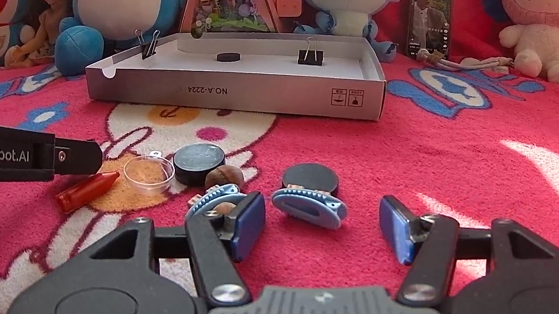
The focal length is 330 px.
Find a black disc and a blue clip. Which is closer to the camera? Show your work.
Black disc: at (313, 176), depth ≈ 19.2 cm
Blue clip: at (318, 208), depth ≈ 15.6 cm
Comparison: 15.6 < 19.2
Closer to the camera: blue clip
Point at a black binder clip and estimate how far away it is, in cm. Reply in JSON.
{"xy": [306, 57], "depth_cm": 44.2}
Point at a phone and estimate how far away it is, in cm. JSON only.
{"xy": [430, 0], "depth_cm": 54.0}
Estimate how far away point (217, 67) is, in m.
0.411
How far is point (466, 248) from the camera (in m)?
0.082
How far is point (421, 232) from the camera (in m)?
0.089
